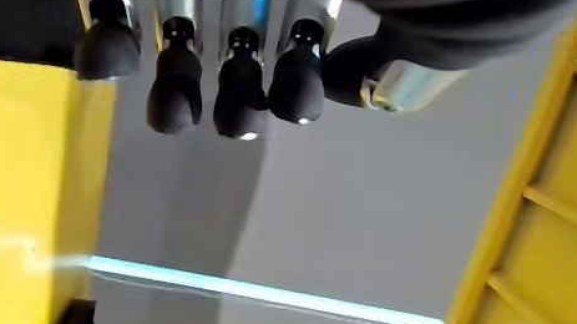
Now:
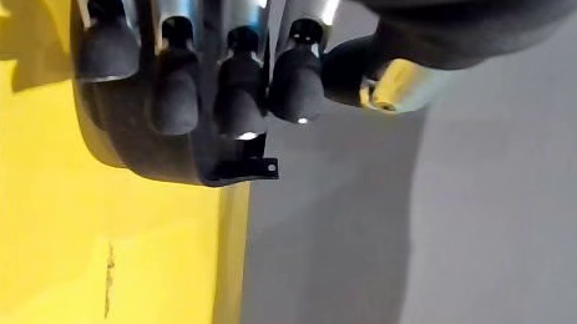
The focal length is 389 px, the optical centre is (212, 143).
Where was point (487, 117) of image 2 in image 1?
hidden
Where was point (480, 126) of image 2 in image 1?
hidden
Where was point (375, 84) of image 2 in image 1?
on the gripper
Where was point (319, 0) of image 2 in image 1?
on the gripper
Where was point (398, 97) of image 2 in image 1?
on the gripper
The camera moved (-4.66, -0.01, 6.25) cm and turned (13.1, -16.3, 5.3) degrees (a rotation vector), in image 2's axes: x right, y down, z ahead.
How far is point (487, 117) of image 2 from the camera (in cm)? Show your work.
Match in image 1: hidden, so can't triangulate
Depth ≈ 62.6 cm
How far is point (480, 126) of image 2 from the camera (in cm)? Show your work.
Match in image 1: hidden, so can't triangulate
Depth ≈ 62.9 cm
